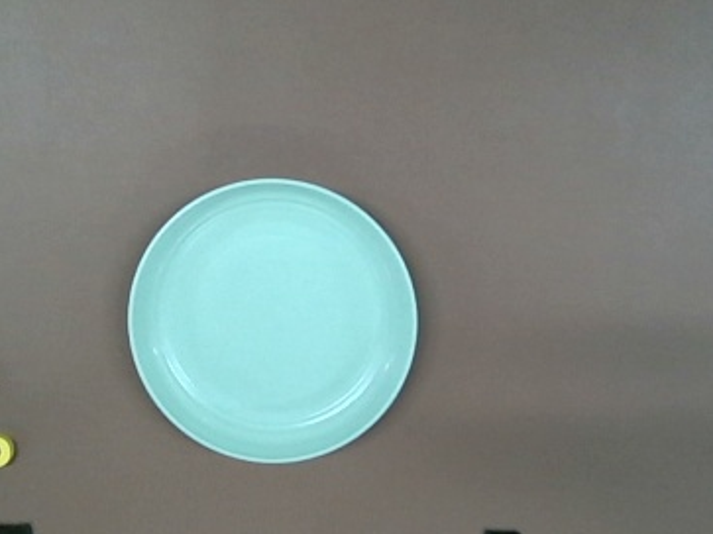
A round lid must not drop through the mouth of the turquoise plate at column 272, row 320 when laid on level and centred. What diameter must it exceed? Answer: about 7 in
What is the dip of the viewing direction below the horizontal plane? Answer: about 83 degrees
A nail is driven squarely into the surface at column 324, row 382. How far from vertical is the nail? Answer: about 1 degree
